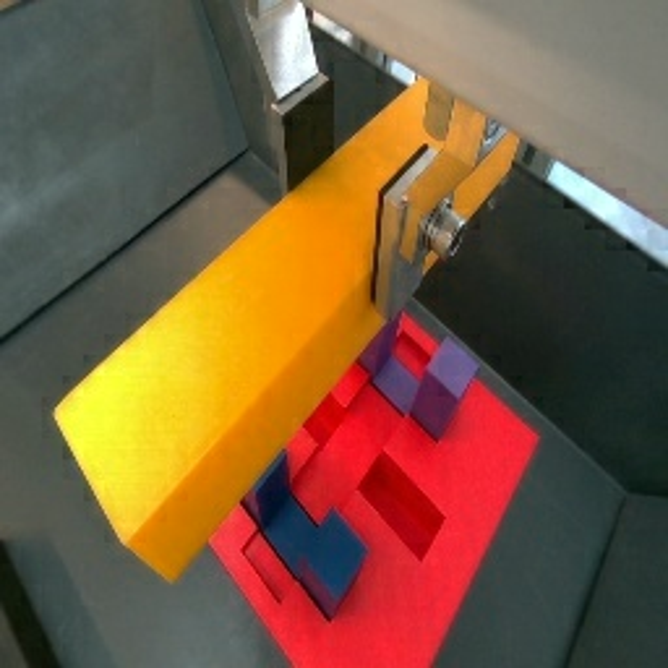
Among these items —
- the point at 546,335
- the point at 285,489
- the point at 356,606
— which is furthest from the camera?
the point at 546,335

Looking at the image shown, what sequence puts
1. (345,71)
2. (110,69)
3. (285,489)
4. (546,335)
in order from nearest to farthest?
(285,489), (546,335), (345,71), (110,69)

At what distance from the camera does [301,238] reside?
0.437 feet

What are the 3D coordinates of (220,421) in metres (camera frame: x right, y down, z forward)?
(-0.027, 0.017, 0.105)

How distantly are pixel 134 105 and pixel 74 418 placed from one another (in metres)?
0.46

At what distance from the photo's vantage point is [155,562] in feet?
0.34

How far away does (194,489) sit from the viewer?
103mm

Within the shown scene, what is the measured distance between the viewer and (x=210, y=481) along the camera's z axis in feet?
0.35

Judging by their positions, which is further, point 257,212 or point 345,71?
point 257,212

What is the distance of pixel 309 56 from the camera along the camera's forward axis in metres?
0.13

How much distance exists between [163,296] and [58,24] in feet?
0.76

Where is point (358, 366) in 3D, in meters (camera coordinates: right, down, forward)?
(0.029, 0.022, 0.366)

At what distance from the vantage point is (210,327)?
4.61 inches

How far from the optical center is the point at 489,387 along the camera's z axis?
0.42 meters

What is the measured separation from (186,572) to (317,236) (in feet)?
0.95

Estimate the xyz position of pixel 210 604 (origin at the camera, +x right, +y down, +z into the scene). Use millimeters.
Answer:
(-94, 164, 327)

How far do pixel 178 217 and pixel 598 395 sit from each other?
477mm

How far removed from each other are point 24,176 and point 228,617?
1.276 feet

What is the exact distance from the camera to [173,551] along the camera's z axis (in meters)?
0.11

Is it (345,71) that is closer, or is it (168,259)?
(345,71)

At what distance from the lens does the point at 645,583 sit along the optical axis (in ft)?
1.05

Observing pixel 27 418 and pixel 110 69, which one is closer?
pixel 27 418

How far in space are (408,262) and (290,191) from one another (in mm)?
48
